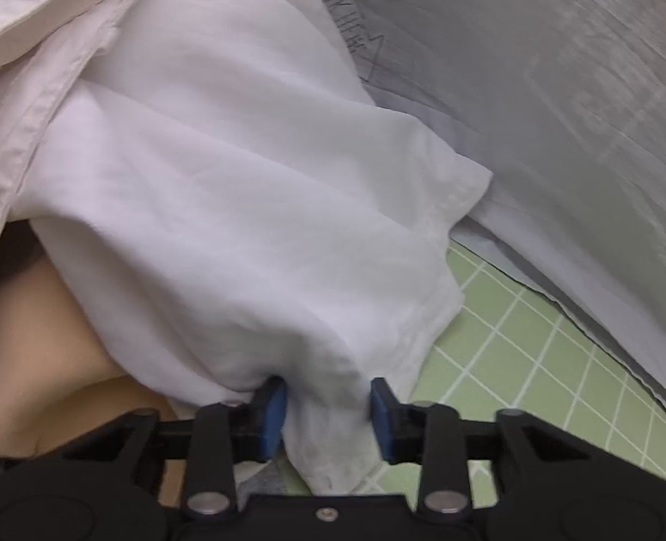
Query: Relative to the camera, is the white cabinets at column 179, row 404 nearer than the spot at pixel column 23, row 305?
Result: Can't see any white cabinets
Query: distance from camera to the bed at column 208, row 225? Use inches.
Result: No bed in this image
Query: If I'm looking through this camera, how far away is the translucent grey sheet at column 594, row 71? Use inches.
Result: Roughly 8.0 in
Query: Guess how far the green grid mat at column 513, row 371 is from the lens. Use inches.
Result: Roughly 9.3 in
